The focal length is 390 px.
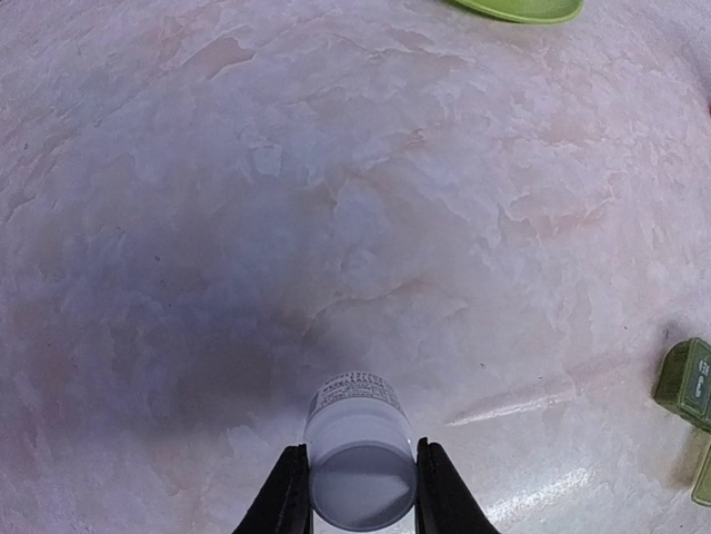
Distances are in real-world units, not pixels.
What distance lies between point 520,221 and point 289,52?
15.6cm

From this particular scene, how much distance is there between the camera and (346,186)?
0.183 meters

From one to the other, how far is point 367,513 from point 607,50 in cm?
31.9

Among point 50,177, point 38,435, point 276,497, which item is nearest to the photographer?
point 276,497

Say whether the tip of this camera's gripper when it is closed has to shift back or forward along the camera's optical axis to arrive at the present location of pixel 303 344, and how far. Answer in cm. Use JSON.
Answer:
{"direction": "forward", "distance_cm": 7.3}

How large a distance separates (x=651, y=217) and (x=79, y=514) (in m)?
0.367

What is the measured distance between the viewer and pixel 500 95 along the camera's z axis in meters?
0.200

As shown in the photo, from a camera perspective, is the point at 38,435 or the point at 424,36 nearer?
the point at 38,435

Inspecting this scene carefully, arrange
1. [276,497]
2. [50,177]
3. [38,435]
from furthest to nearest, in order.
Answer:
1. [50,177]
2. [38,435]
3. [276,497]

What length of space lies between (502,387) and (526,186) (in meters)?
0.102

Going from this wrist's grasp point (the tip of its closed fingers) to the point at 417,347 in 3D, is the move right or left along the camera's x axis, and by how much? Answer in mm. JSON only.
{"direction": "right", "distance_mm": 25}

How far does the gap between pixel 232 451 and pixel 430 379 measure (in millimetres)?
94

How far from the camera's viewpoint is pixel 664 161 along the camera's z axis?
0.204 metres

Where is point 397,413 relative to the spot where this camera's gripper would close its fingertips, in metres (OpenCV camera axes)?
(0.010, -0.010, 0.010)

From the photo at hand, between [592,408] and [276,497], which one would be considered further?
[592,408]

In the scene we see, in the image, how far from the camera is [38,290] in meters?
0.162

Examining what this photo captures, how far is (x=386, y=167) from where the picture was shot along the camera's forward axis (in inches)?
7.32

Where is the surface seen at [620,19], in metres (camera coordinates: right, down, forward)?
(0.223, -0.210, 0.233)

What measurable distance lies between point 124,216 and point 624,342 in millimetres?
270

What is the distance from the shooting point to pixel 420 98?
0.196 metres

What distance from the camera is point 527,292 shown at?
17.8cm

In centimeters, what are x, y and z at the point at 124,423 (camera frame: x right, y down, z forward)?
(-11.0, 7.3, 15.3)

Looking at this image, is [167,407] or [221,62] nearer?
[167,407]

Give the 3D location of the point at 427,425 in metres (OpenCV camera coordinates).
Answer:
(0.031, 0.070, 0.163)

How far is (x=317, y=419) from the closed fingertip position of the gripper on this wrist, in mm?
17

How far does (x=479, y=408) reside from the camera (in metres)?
0.166

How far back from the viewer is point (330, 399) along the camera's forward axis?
108mm
